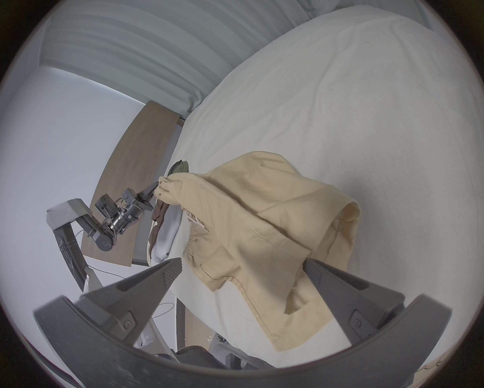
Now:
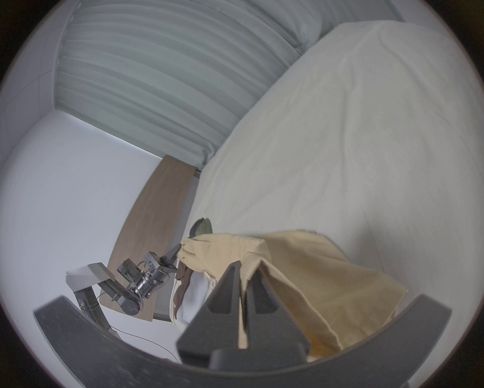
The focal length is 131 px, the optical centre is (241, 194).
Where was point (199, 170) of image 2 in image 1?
[183, 118]
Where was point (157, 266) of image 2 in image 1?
[133, 200]
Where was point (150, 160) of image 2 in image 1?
[132, 105]
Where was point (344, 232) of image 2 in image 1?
[302, 158]
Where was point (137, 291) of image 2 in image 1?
[112, 227]
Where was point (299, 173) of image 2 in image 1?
[272, 112]
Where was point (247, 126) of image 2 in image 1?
[238, 75]
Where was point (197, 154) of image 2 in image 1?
[183, 101]
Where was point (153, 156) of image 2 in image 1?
[136, 102]
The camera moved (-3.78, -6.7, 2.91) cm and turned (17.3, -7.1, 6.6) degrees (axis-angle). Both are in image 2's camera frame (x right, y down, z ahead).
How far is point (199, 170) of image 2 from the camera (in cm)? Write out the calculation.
Same point in image 1: (183, 118)
Lens distortion: too large to triangulate
Depth ≈ 149.4 cm
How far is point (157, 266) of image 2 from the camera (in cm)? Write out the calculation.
Same point in image 1: (133, 200)
Lens distortion: too large to triangulate
Depth ≈ 35.9 cm
